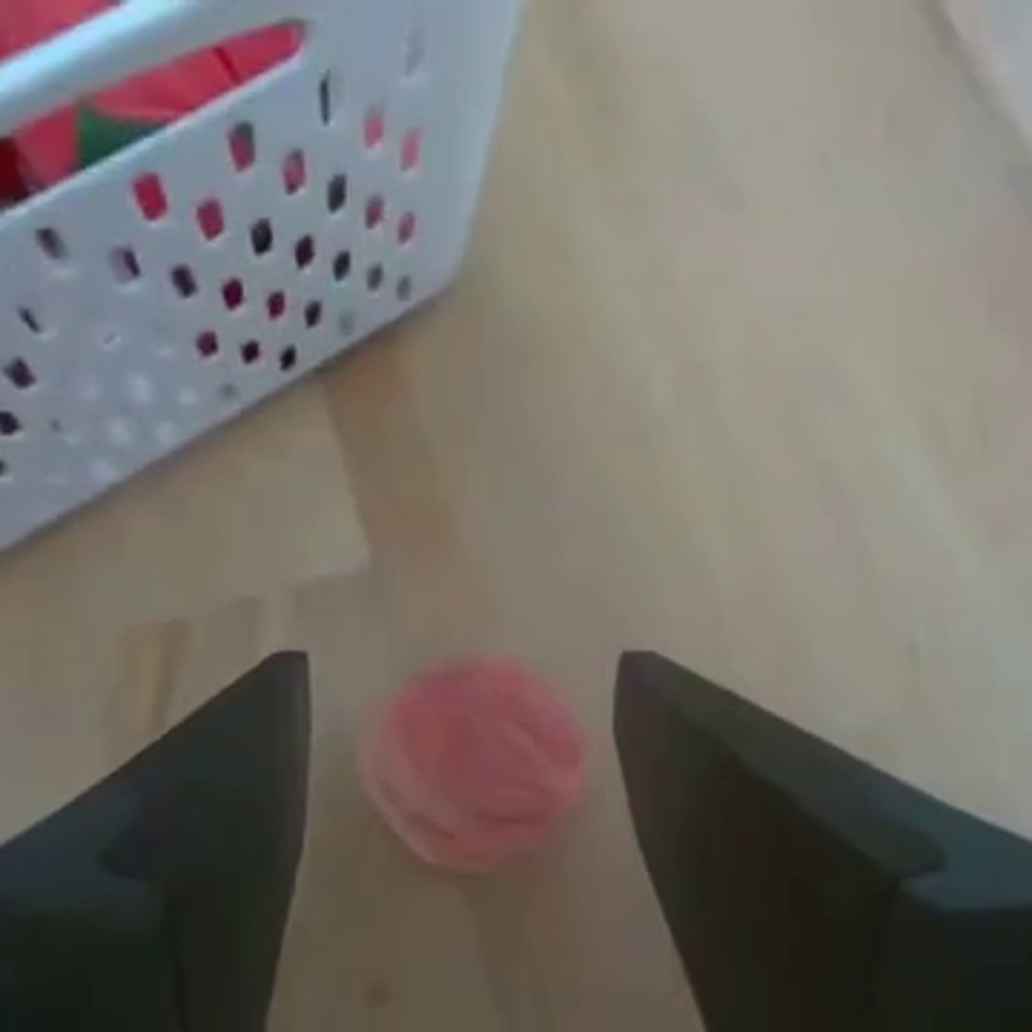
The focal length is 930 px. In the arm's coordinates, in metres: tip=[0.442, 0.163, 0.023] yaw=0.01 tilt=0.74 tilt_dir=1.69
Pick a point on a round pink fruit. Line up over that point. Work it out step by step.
Round pink fruit: at (477, 761)
Spot straight below the gripper: (481, 723)
Error right in the image ≈ -0.001 m
Error up in the image ≈ -0.006 m
Image right, in the arm's axes = (cos(yaw), sin(yaw)) = (cos(0.01), sin(0.01)) = (1.000, 0.010)
Image up, in the arm's axes = (-sin(yaw), cos(yaw)) = (-0.010, 1.000)
Move = error right × image right + error up × image up = -0.001 × (1.000, 0.010) + (-0.006) × (-0.010, 1.000) = (-0.001, -0.006) m
Target = tip + move = (0.442, 0.163) + (-0.001, -0.006) = (0.441, 0.157) m
Distance to move = √((-0.001)² + (-0.006)²) = 0.006 m
Lined up already (within 0.02 m)? 0.006 < 0.02, so yes
